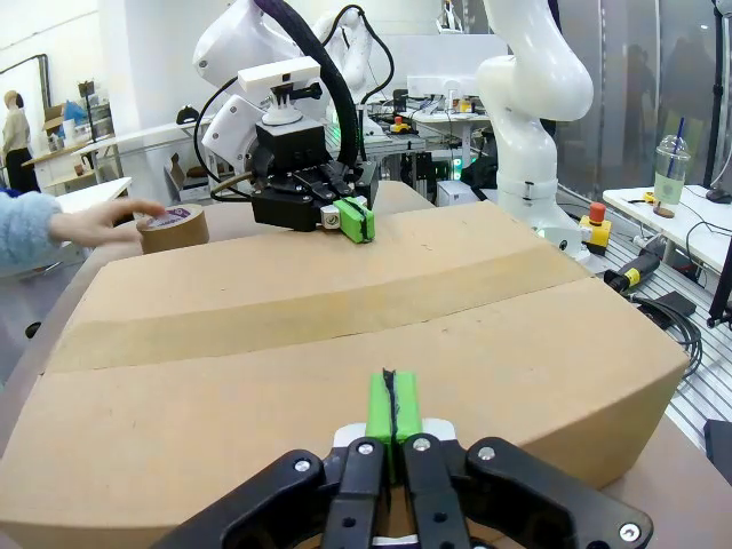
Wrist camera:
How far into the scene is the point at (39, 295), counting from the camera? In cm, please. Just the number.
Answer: 245.7
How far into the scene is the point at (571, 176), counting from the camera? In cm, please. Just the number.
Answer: 340.5
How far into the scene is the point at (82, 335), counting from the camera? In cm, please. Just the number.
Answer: 21.9
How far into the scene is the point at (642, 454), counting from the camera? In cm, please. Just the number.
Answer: 22.7
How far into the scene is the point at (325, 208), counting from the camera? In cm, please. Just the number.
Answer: 32.8
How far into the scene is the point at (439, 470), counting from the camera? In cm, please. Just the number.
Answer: 9.3
